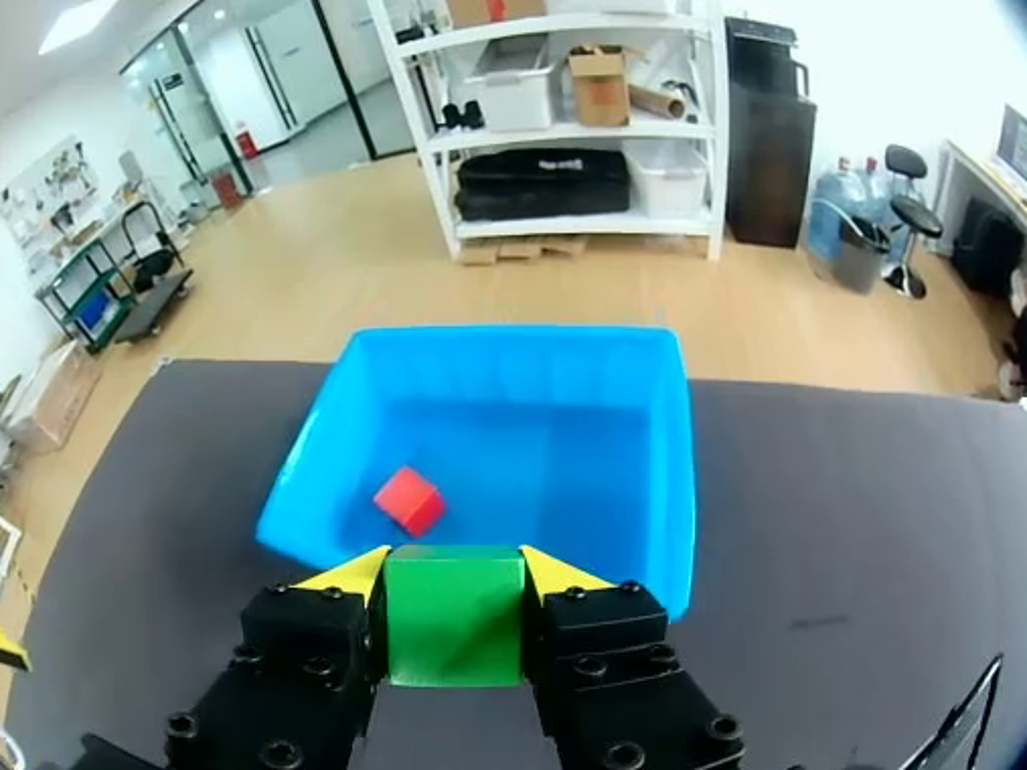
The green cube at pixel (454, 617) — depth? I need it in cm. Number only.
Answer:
8.9
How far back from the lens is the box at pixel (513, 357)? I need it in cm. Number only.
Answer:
28.5
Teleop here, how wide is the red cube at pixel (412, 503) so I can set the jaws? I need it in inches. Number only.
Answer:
1.6
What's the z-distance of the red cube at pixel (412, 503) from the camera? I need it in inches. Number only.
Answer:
10.0
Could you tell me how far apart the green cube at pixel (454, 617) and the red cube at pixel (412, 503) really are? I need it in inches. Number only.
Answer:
6.7
